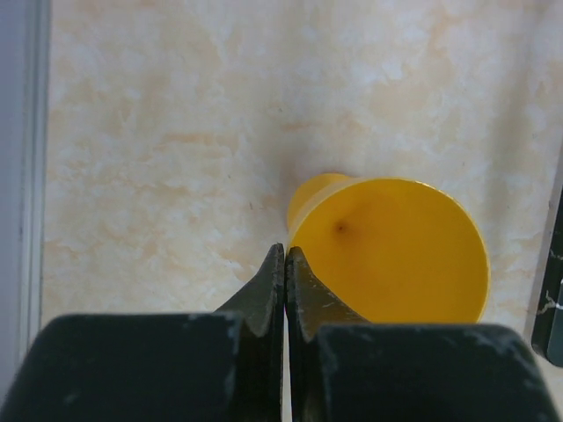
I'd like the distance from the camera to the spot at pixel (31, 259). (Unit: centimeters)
approximately 35.3 centimeters
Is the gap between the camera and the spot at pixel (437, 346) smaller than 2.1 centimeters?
no
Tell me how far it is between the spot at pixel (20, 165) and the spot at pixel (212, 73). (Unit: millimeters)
approximately 224 millimeters
